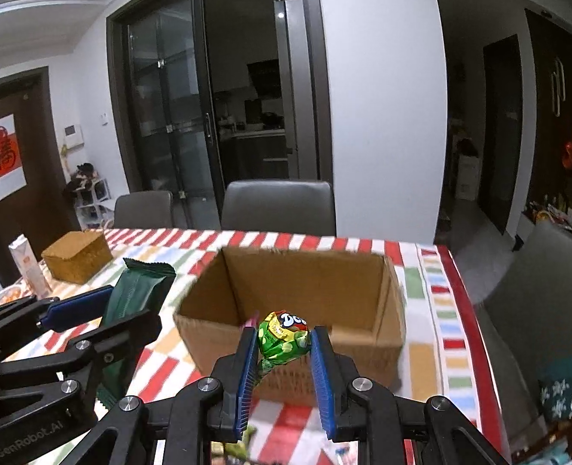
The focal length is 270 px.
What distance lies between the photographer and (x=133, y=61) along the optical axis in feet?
4.735

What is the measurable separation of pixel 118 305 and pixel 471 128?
12.500 feet

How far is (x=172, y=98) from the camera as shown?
153.8 centimetres

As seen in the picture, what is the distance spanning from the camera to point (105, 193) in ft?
6.228

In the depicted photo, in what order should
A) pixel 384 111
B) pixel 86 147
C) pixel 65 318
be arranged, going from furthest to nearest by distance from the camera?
pixel 86 147 → pixel 384 111 → pixel 65 318

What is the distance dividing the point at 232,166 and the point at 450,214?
2873 mm

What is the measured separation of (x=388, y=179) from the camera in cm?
130.1

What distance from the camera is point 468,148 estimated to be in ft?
8.997

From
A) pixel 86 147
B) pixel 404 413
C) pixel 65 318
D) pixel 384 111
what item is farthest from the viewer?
pixel 86 147

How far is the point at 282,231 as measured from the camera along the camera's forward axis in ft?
2.704

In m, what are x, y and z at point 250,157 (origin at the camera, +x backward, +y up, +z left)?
(-3.574, 1.043, 0.483)

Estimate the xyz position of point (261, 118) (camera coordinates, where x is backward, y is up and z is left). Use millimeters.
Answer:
(-3524, 1631, 334)

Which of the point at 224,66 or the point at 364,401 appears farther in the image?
the point at 224,66

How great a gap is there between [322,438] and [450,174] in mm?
3610

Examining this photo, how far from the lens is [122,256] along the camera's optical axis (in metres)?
0.705

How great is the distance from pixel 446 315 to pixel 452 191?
3.255 m

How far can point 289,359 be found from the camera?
0.358ft

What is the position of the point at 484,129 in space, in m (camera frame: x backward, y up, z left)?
(-2.441, 1.369, -2.440)

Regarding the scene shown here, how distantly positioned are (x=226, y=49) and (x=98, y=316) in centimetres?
400.0

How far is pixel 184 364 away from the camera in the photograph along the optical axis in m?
0.357

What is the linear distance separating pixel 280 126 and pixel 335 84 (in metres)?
2.435

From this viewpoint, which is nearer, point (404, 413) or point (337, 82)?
point (404, 413)

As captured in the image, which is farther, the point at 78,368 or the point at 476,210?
the point at 476,210
